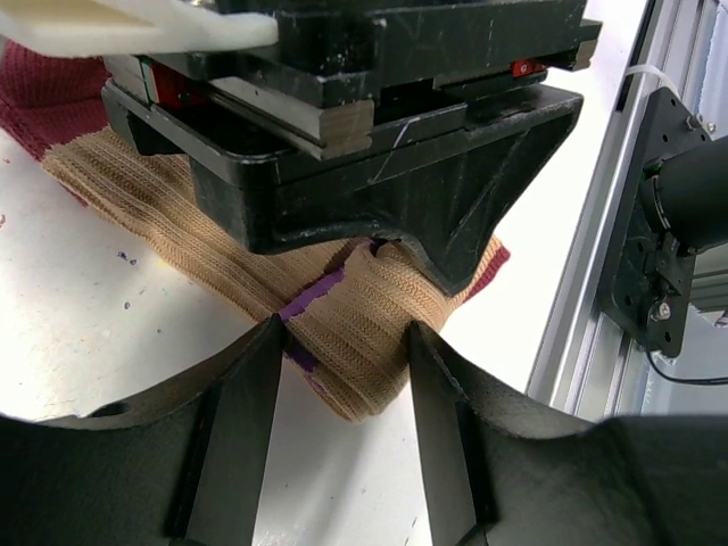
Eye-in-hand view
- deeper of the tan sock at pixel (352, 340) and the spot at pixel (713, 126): spot at pixel (713, 126)
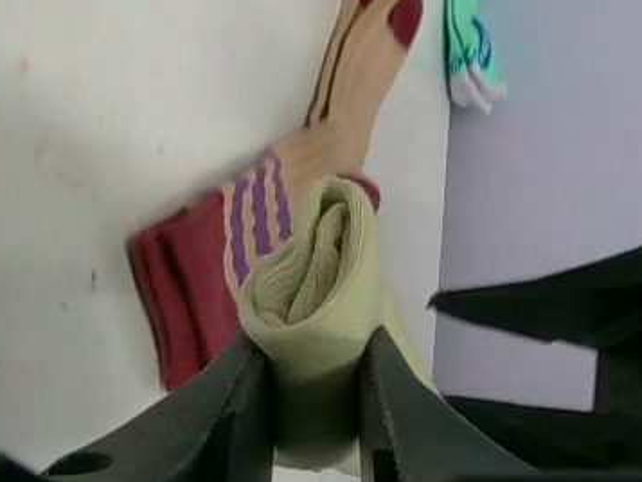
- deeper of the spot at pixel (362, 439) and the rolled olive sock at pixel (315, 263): rolled olive sock at pixel (315, 263)
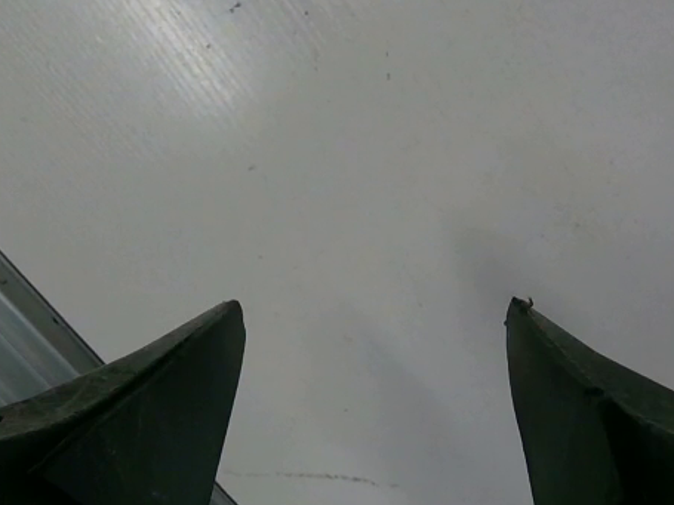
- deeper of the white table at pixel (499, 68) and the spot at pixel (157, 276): spot at pixel (157, 276)
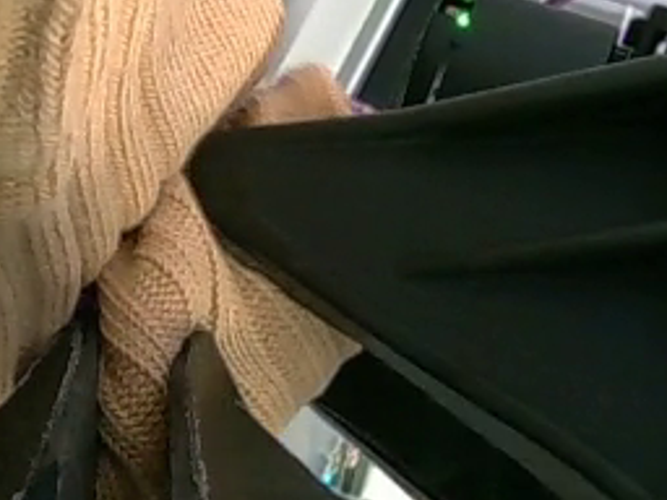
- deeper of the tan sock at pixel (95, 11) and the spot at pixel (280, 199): spot at pixel (280, 199)
